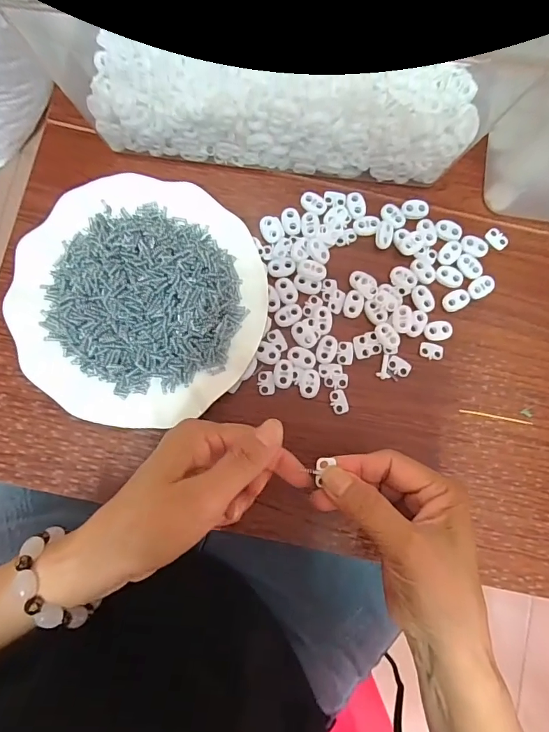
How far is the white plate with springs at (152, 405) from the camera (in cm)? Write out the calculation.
Opposite edges: (3, 299), (268, 299)
Actual size ≈ 20.2 cm
Apparent size = 268 - 3 = 265 px
Focal length ≈ 430 px
Depth = focal length * actual size / apparent size = 430 * 20.2 / 265 = 32.8 cm
